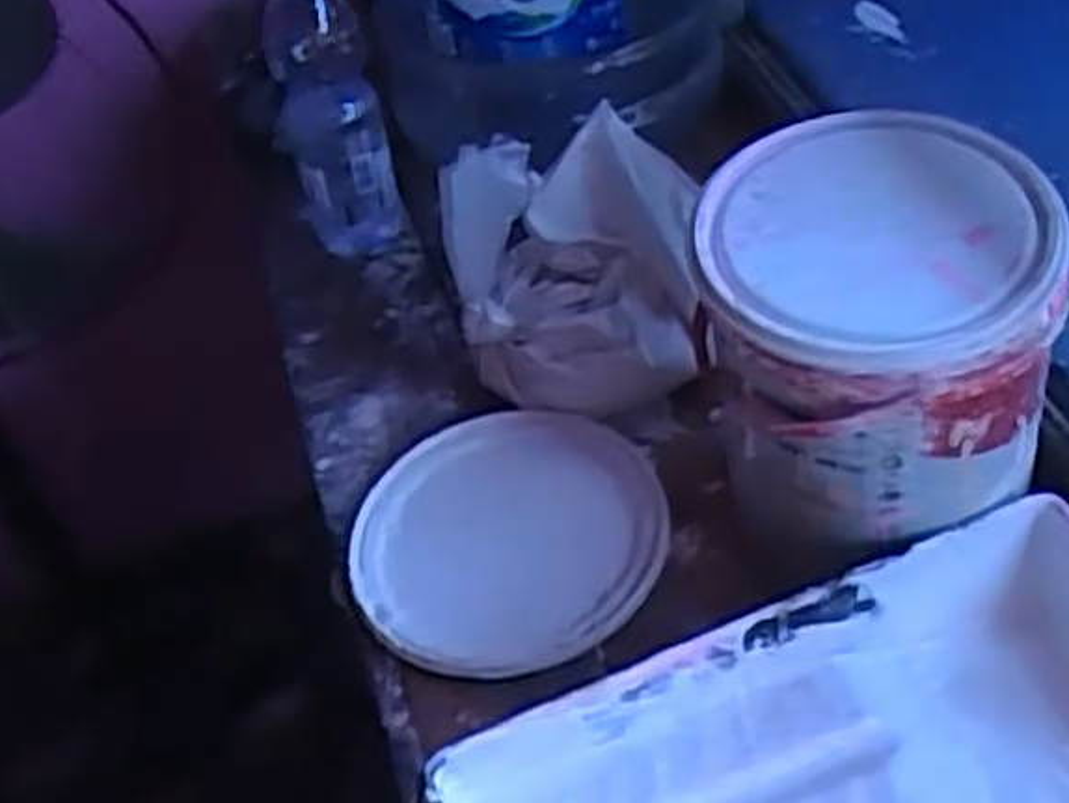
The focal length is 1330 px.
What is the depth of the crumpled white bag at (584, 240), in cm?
84.6
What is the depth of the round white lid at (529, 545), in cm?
76.0
